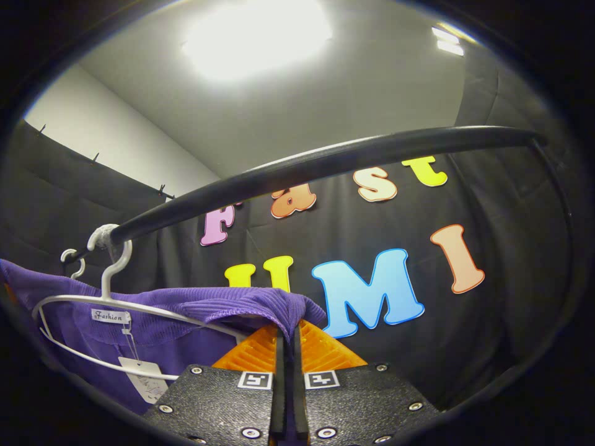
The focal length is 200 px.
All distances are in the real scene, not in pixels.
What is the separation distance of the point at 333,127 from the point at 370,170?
4.844ft

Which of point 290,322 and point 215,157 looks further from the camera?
point 215,157

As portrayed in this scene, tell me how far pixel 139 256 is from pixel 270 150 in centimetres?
202.9

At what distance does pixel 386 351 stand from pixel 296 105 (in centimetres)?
217.8

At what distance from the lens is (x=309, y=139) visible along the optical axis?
2.17m

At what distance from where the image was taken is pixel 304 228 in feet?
2.52

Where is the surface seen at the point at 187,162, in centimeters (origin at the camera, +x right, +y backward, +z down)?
(-135.7, -210.1, -86.7)

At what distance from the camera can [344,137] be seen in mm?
2133

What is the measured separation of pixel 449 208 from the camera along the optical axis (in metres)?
0.61

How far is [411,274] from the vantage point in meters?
0.53

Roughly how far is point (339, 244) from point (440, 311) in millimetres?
434

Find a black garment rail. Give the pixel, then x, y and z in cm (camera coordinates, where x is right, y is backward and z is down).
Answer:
(323, 164), at (1.3, -9.4, -3.3)

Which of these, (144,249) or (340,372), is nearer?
(340,372)

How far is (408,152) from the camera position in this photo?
0.280 ft

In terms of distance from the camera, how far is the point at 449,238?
54.5 cm

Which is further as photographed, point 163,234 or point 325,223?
point 163,234

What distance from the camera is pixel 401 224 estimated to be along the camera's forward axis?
25.44 inches

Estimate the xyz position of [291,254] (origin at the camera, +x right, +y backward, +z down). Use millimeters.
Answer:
(-21, -715, 132)
